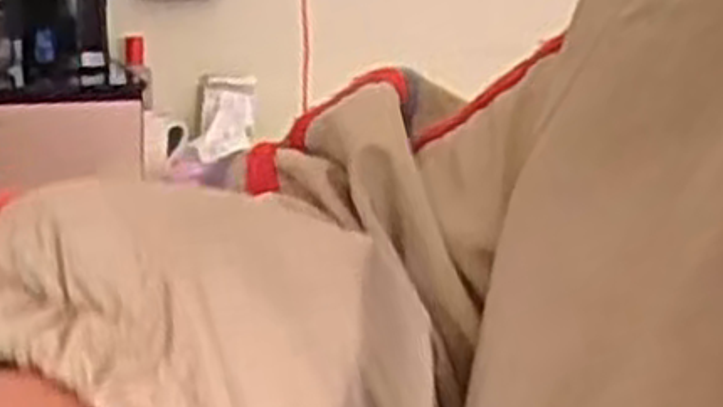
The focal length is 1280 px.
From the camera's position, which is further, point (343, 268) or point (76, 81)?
point (76, 81)

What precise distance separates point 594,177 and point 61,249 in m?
0.118

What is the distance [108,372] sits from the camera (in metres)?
0.206

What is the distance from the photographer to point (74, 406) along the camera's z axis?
0.658 feet

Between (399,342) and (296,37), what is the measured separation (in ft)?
6.321

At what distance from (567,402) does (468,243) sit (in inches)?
2.20

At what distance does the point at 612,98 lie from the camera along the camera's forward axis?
278mm

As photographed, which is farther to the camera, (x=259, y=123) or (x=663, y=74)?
(x=259, y=123)

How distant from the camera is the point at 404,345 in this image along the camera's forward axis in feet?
0.941

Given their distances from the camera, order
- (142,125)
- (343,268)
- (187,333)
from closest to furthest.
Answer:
(187,333), (343,268), (142,125)

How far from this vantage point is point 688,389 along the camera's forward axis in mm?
254

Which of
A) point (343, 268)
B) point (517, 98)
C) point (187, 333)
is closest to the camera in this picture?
point (187, 333)

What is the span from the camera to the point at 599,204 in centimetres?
27.8

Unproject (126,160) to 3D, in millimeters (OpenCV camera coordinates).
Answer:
(-351, -64, 1893)

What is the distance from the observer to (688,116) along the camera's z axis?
0.267 meters

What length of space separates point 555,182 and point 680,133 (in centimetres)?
3.2

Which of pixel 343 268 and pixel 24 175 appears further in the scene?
pixel 24 175

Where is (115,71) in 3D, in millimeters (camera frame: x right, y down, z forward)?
(-376, -201, 1926)

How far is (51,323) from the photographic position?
213 mm

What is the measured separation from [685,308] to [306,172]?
5.35 inches

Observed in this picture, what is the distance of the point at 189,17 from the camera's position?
81.91 inches

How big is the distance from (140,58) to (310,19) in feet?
0.953

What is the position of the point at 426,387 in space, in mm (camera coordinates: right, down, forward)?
(14, 41, 291)
